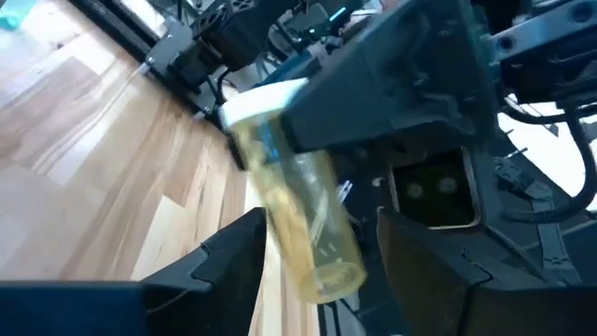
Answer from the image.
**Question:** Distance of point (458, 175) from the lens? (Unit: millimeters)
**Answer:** 146 mm.

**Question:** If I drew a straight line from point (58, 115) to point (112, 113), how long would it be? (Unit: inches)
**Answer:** About 2.5 in apart.

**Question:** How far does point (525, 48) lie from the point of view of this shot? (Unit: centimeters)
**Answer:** Point (525, 48) sits about 12.7 cm away.

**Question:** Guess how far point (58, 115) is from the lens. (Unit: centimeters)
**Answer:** 30.5 cm or so.

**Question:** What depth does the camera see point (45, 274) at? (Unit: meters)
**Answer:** Approximately 0.230 m.

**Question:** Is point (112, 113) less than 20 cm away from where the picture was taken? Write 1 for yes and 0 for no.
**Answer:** 0

